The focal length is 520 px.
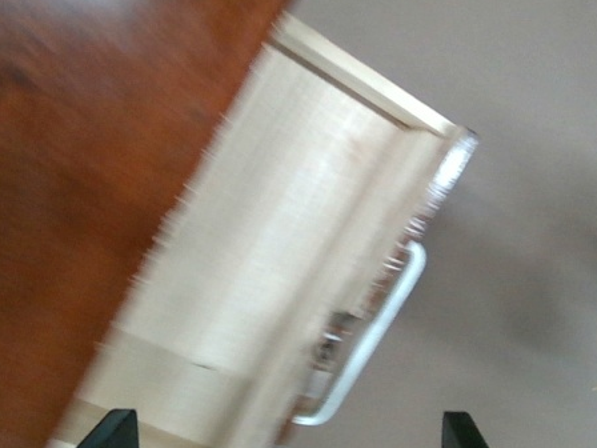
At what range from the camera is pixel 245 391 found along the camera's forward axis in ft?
1.53

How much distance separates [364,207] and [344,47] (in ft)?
0.58

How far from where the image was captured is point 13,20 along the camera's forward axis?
0.26m

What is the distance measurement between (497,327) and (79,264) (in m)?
0.44

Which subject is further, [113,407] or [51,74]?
[113,407]

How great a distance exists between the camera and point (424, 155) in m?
0.34

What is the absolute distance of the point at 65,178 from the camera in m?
0.28

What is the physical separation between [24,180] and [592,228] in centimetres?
53.3

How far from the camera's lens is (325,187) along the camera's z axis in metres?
0.40

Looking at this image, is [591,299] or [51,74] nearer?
[51,74]

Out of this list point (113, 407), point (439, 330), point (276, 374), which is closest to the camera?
point (276, 374)

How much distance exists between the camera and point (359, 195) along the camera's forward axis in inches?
15.66

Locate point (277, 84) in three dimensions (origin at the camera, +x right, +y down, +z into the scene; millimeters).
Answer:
(-15, -101, 379)

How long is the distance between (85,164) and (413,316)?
1.237ft

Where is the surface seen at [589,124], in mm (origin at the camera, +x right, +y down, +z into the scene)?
(300, -102, 519)

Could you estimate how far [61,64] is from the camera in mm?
267

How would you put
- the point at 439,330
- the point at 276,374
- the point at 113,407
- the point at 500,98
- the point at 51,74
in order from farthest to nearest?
the point at 439,330 → the point at 500,98 → the point at 113,407 → the point at 276,374 → the point at 51,74

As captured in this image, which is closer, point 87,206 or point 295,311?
point 87,206

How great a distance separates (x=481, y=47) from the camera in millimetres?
494

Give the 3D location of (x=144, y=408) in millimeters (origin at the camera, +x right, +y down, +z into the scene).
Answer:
(-140, 169, 471)

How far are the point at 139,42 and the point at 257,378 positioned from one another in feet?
1.00

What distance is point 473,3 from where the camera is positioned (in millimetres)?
486

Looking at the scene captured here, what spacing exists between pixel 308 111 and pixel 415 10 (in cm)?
18.1
